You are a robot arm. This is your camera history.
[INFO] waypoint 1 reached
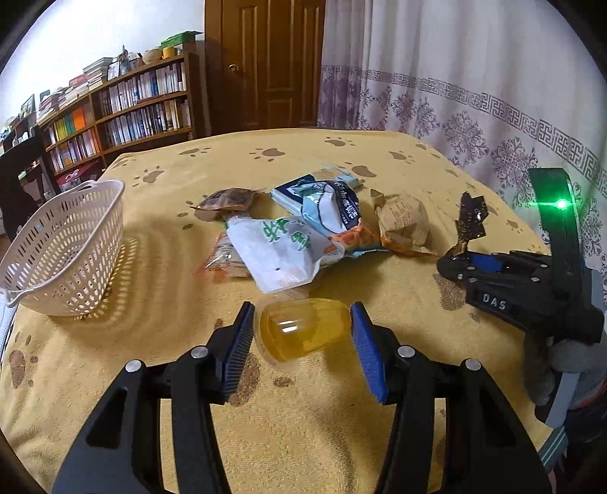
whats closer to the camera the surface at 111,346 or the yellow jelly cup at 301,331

the yellow jelly cup at 301,331

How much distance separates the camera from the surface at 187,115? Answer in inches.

47.9 in

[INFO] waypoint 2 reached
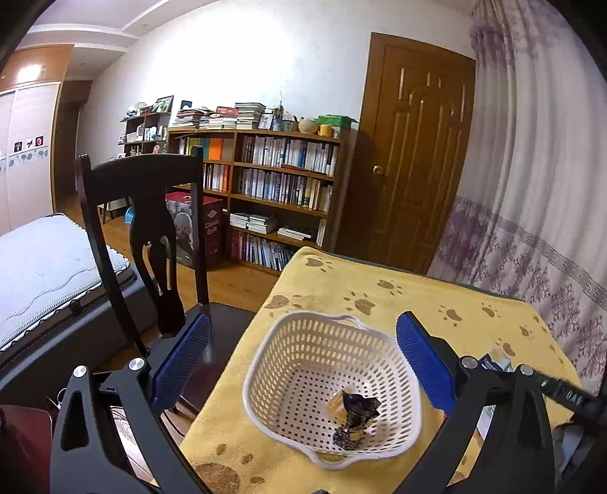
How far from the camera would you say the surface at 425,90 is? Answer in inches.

49.1 in

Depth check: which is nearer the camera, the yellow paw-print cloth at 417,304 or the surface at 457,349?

the surface at 457,349

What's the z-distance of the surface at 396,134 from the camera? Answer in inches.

57.0 in

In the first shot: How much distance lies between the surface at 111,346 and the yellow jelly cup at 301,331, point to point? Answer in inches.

6.6 in

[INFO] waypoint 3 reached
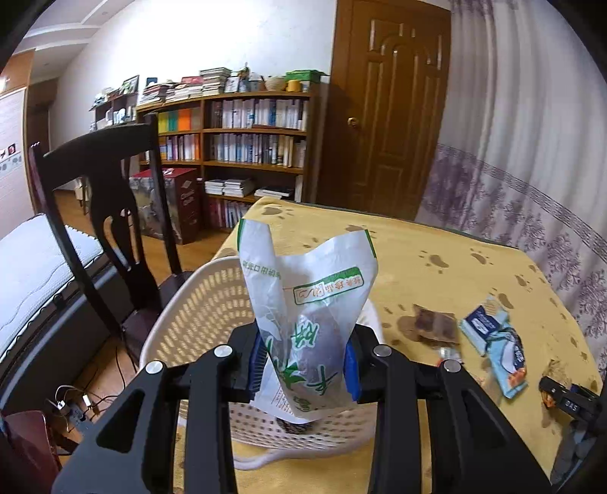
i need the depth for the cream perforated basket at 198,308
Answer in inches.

7.5 in

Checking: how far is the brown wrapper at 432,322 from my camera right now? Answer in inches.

9.5 in

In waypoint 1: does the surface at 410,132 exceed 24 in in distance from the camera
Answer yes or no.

yes

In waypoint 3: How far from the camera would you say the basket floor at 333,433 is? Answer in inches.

5.3 in

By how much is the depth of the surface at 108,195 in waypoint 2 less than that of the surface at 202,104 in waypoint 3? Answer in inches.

37.9 in

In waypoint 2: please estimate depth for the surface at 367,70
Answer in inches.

51.8 in

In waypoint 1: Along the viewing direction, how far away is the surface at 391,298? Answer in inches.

7.5 in

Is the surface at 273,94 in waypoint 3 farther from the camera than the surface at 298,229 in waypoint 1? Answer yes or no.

yes

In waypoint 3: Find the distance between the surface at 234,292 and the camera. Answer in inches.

9.0 in

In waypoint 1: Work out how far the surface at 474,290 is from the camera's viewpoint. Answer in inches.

5.1 in

